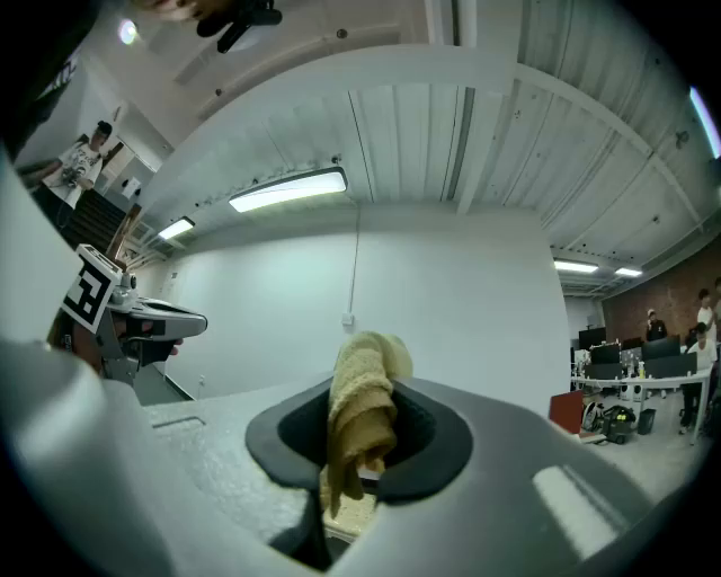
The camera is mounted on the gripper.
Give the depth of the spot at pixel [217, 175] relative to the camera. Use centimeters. 125.7 cm
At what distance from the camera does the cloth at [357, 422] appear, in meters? 0.068 m
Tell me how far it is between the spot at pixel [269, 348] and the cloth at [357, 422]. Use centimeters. 151.2 cm
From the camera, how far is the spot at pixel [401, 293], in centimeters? 122.3 cm
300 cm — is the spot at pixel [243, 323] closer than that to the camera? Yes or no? Yes
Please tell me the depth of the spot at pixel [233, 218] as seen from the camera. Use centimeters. 186.8 cm
